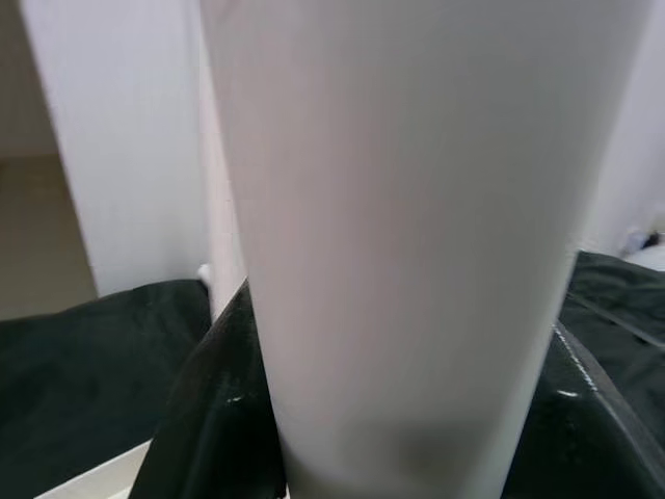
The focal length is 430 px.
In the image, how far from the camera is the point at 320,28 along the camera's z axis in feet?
0.14

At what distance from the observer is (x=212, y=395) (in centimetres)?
5.7

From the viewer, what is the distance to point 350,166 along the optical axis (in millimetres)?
48

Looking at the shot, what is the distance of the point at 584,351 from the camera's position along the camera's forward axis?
6.6 centimetres

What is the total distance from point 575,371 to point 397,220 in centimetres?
3.7

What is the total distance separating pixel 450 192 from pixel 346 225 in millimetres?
13

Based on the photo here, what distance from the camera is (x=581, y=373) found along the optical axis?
0.06 m

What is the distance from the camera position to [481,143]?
0.151 feet

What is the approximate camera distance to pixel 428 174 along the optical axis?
47 mm

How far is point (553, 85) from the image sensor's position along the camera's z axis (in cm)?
4.5

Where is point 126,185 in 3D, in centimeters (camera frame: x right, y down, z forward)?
(-24.1, -7.1, 47.2)

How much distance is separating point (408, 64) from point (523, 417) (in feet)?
0.16

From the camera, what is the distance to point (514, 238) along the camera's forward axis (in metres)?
0.05

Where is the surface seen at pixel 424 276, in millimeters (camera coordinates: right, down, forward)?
(10, 3, 53)

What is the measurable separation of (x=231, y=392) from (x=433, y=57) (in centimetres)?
4.8

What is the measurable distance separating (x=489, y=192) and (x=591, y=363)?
0.117 feet

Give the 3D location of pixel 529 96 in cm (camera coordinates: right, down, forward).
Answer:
(2.0, -1.6, 4.5)

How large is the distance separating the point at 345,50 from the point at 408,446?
0.05m
